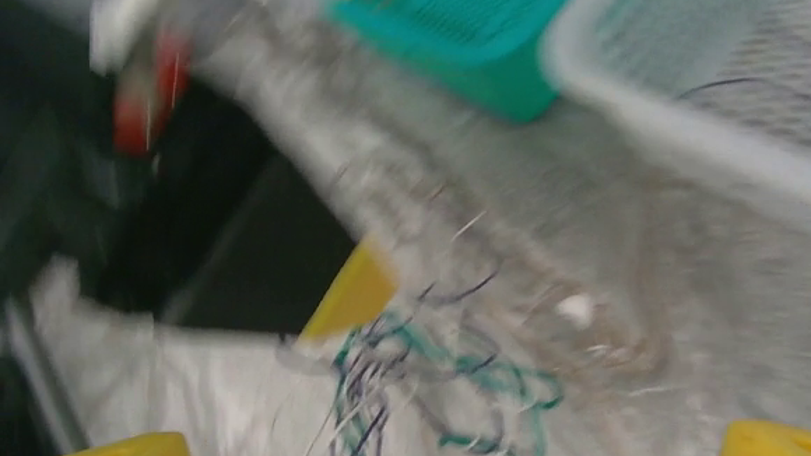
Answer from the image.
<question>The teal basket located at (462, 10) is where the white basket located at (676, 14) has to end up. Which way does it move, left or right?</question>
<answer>Left</answer>
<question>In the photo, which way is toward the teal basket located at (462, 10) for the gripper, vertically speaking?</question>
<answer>Up</answer>
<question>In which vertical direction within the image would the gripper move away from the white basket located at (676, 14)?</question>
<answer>Down</answer>
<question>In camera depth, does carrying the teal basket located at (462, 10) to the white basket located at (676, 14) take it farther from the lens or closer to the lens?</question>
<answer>Closer</answer>
